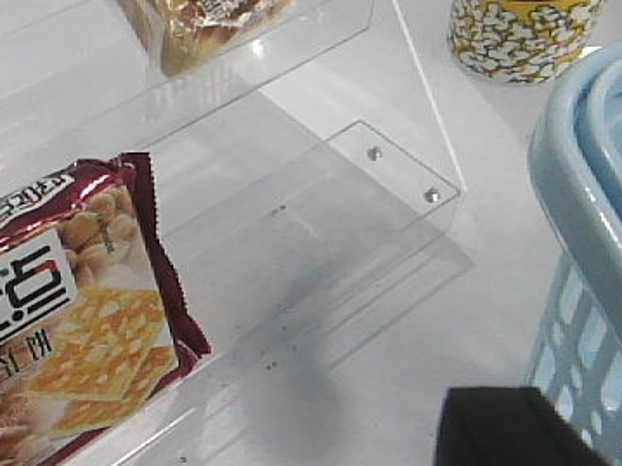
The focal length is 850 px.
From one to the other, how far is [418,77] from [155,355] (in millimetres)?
306

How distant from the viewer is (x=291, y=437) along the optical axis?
1.326 ft

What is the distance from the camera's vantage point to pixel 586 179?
10.26 inches

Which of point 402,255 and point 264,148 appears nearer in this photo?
point 402,255

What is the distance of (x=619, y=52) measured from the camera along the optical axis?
11.90 inches

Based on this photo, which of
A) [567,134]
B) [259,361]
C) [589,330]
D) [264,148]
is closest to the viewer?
[567,134]

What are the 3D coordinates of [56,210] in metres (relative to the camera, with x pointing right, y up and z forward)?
(-0.098, 0.009, 0.319)

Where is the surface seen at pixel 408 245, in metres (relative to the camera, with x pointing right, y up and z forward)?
(0.054, -0.007, 0.490)

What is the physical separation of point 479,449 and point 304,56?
355 millimetres

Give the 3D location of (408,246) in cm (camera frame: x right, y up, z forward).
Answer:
(5.4, -0.8, 48.9)

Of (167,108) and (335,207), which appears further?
(335,207)

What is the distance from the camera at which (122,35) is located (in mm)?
603

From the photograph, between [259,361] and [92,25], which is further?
[92,25]

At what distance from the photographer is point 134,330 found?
0.364 meters

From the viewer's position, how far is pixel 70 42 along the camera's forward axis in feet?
1.953

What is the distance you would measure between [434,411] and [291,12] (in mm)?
204

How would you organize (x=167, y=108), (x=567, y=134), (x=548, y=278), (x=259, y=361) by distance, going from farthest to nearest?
(x=548, y=278) → (x=259, y=361) → (x=167, y=108) → (x=567, y=134)

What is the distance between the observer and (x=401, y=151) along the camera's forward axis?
0.543 m

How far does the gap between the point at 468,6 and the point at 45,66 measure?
0.286 m

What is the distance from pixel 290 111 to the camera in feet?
1.846

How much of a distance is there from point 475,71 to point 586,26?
0.073 m

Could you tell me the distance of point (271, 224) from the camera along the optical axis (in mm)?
495

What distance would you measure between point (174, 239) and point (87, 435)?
0.466ft
